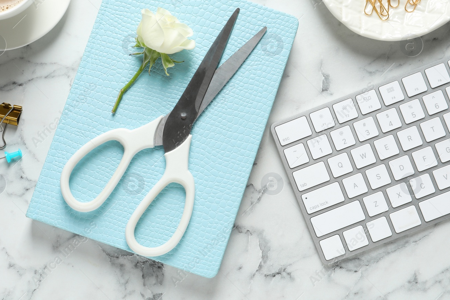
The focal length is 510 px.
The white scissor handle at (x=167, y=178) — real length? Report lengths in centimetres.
The span of the white scissor handle at (x=167, y=178) along its longest direction is 9.6cm.
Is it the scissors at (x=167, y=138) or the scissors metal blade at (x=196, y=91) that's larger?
Comparing the scissors at (x=167, y=138) with the scissors metal blade at (x=196, y=91) by longest dimension, the larger is the scissors.
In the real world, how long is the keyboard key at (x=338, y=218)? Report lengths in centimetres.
The overall length of the keyboard key at (x=338, y=218) works out to 4.2cm.
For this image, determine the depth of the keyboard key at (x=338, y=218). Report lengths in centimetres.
The z-distance from the camera to the keyboard key at (x=338, y=218) is 40.0cm.
